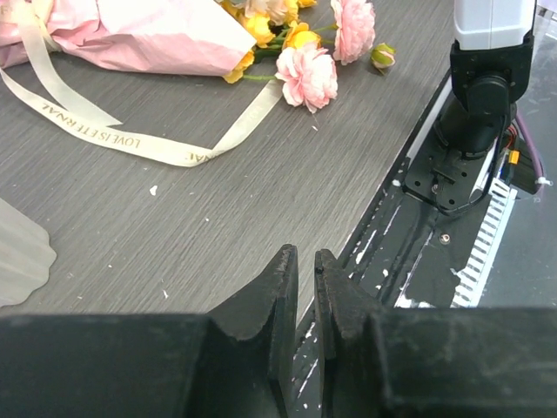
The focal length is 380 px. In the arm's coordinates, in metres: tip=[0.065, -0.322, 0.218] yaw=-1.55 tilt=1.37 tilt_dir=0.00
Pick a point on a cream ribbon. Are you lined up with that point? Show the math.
Cream ribbon: at (81, 119)
Spot straight below the gripper: (279, 342)
Error right in the image ≈ -0.221 m
Error up in the image ≈ 0.218 m
Image right, in the arm's axes = (cos(yaw), sin(yaw)) = (cos(-1.55), sin(-1.55)) = (0.021, -1.000)
Image up, in the arm's axes = (-sin(yaw), cos(yaw)) = (1.000, 0.021)
Move = error right * image right + error up * image up = -0.221 * (0.021, -1.000) + 0.218 * (1.000, 0.021) = (0.213, 0.226) m
Target = tip + move = (0.065, -0.322) + (0.213, 0.226) = (0.278, -0.096) m
Distance to move = sqrt(0.213^2 + 0.226^2) = 0.311 m
Lined up (within 0.02 m)? 0.311 >= 0.02, so no
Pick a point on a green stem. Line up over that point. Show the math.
Green stem: at (247, 77)
Spot straight below the gripper: (279, 342)
Error right in the image ≈ -0.051 m
Error up in the image ≈ 0.288 m
Image right, in the arm's axes = (cos(yaw), sin(yaw)) = (cos(-1.55), sin(-1.55)) = (0.021, -1.000)
Image up, in the arm's axes = (-sin(yaw), cos(yaw)) = (1.000, 0.021)
Move = error right * image right + error up * image up = -0.051 * (0.021, -1.000) + 0.288 * (1.000, 0.021) = (0.287, 0.057) m
Target = tip + move = (0.065, -0.322) + (0.287, 0.057) = (0.352, -0.265) m
Distance to move = sqrt(0.287^2 + 0.057^2) = 0.293 m
Already lined up (within 0.02 m)? 0.293 >= 0.02, so no
